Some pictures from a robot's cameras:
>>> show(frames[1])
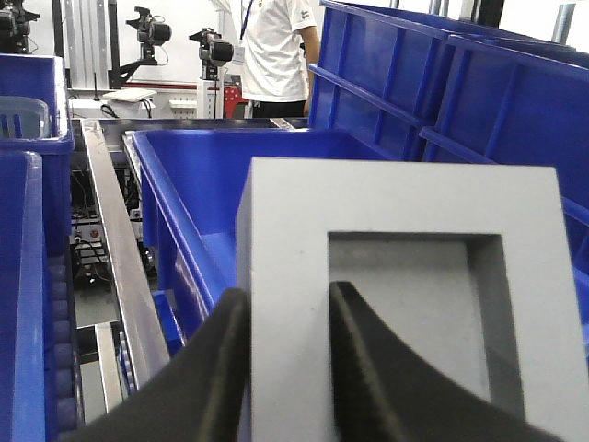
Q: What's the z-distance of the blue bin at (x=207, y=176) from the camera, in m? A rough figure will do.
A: The picture puts the blue bin at (x=207, y=176) at a depth of 0.65 metres.
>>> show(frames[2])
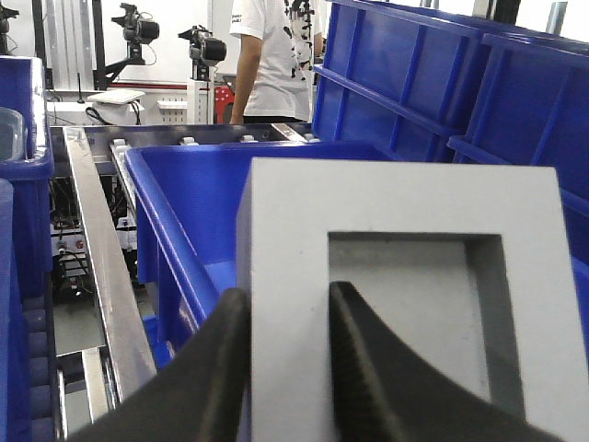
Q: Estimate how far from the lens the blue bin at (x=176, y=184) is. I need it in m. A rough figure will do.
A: In camera coordinates, the blue bin at (x=176, y=184) has a depth of 0.53 metres.
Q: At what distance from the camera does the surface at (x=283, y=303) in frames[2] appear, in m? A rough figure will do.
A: The z-distance from the camera to the surface at (x=283, y=303) in frames[2] is 0.11 metres.
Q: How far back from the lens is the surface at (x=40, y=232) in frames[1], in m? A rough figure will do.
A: The camera is separated from the surface at (x=40, y=232) in frames[1] by 0.38 metres.
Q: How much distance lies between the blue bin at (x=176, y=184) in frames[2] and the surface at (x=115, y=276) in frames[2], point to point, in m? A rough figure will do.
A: From the blue bin at (x=176, y=184) in frames[2] to the surface at (x=115, y=276) in frames[2] it is 0.13 metres.
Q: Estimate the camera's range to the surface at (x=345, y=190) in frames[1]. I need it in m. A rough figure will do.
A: The distance from the camera to the surface at (x=345, y=190) in frames[1] is 0.11 metres.
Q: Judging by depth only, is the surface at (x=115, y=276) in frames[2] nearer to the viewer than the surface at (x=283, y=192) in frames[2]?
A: no
